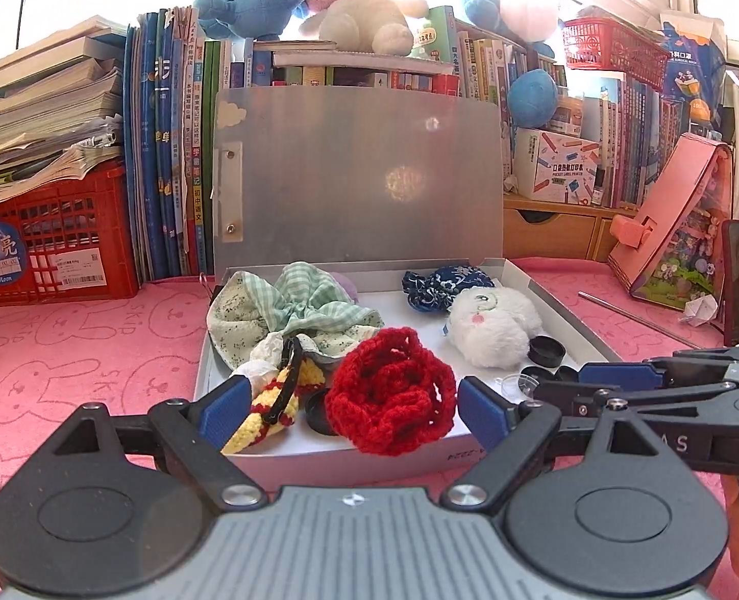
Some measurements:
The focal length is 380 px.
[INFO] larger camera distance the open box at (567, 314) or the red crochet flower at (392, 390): the open box
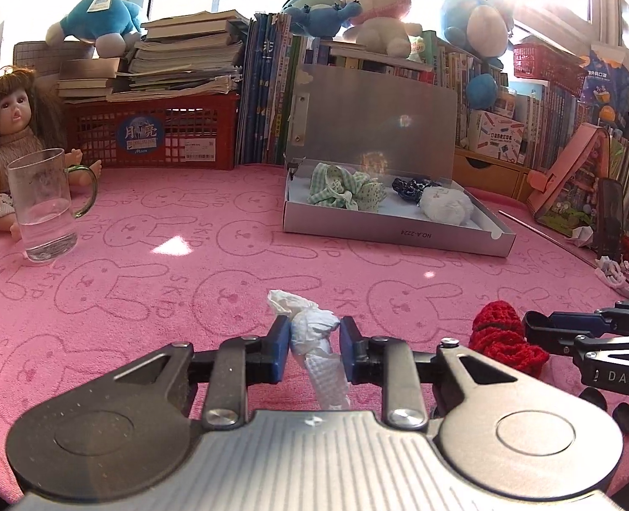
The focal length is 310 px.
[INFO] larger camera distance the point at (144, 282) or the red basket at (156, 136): the red basket at (156, 136)
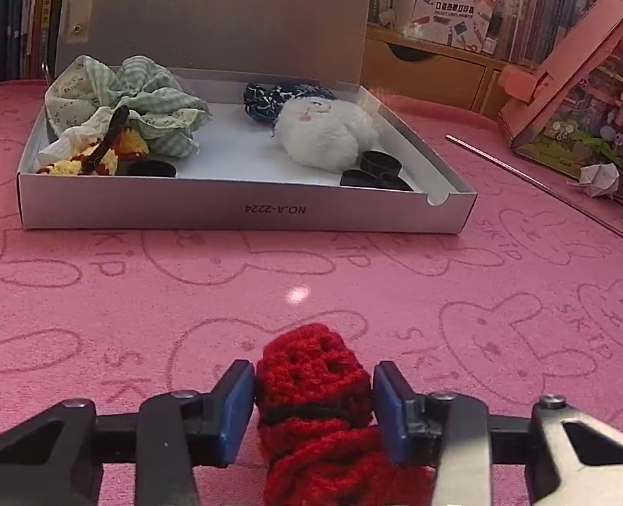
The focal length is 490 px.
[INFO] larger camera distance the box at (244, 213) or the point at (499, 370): the box at (244, 213)
